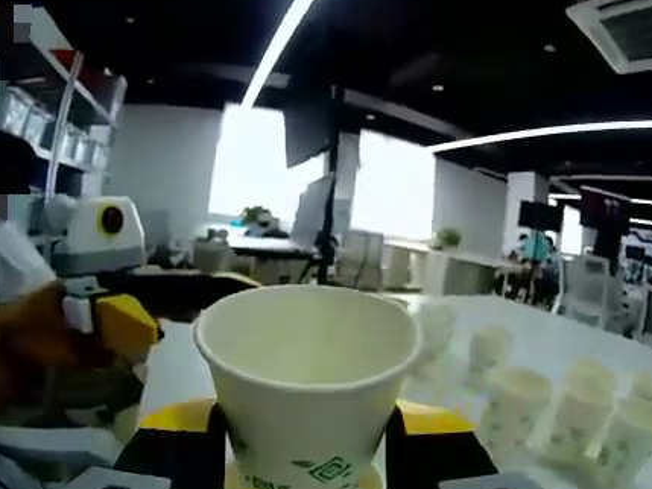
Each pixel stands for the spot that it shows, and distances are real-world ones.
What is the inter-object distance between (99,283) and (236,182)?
489.0 cm

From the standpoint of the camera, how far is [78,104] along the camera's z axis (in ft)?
6.176

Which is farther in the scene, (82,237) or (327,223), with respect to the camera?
(327,223)

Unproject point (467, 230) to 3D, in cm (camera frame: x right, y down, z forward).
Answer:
(284.3, -31.0, 603.7)

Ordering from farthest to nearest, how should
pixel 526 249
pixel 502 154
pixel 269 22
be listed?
pixel 502 154
pixel 526 249
pixel 269 22

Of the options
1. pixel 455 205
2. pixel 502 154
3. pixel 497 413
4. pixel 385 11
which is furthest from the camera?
pixel 455 205

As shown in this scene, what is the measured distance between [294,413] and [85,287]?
0.197m

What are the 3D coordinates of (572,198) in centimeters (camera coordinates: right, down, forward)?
(529.6, -104.7, 535.9)

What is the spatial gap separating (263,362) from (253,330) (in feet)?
0.046

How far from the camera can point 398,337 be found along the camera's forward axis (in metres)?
0.106

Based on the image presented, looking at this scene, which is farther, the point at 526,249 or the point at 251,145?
the point at 251,145

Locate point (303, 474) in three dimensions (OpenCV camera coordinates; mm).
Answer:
(-5, 68, 78)

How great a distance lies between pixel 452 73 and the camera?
310.3 centimetres

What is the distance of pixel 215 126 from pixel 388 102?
2688 millimetres

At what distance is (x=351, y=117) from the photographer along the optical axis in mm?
5164

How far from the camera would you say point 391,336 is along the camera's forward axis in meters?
0.109

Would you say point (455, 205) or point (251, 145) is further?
point (455, 205)

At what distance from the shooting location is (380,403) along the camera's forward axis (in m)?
0.078

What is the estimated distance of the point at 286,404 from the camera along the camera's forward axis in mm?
68

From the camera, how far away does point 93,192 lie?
3.012 meters

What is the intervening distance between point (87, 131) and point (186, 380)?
3.684m

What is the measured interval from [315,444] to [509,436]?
26.2 centimetres

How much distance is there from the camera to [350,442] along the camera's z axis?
77 millimetres
